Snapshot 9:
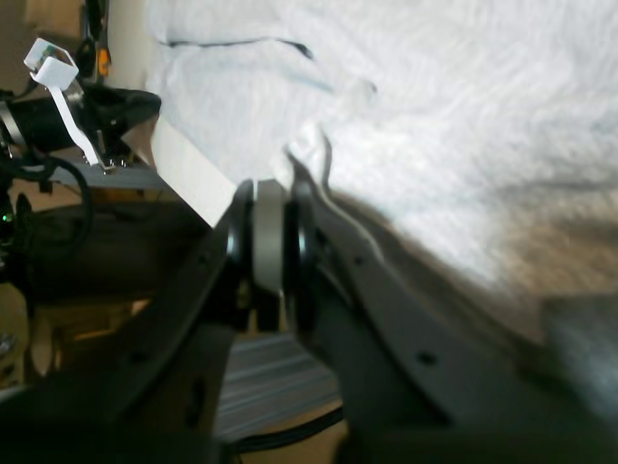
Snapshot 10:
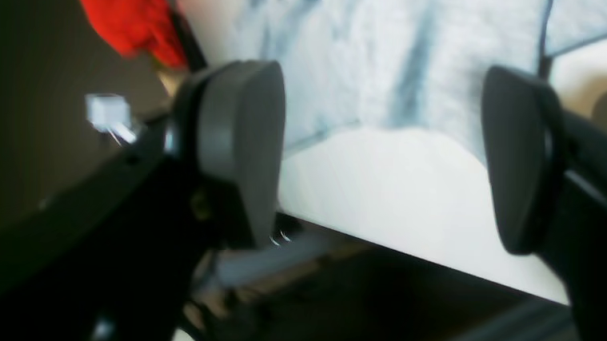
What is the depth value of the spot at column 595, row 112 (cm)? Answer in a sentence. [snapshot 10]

It's about 12.2 cm away.

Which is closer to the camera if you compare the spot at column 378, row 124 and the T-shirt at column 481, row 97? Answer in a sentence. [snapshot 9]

The T-shirt at column 481, row 97 is the nearer one.

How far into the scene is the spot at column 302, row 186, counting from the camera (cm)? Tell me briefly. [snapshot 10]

Roughly 49.5 cm from the viewpoint.

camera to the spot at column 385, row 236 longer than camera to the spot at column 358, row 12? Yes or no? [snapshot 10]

yes

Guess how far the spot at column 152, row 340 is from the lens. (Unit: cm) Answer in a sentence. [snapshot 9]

The depth is 6.0 cm.

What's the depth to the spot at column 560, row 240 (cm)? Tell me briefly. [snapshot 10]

7.7 cm.

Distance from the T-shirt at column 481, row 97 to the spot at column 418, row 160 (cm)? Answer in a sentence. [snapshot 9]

I'd say 3.1 cm.

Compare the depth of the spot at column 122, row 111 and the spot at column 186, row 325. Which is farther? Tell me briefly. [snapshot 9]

The spot at column 122, row 111, I'd say.

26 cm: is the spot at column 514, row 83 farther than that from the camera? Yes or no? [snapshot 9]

no

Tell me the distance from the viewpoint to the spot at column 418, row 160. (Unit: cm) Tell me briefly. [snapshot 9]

14.9 cm.

